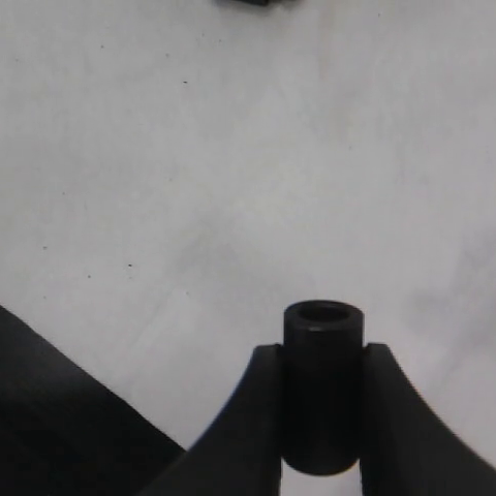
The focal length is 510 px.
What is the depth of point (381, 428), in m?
0.084
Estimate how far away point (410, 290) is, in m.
0.274
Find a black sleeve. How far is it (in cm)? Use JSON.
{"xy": [322, 341], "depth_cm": 10.3}
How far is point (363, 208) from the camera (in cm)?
27.6
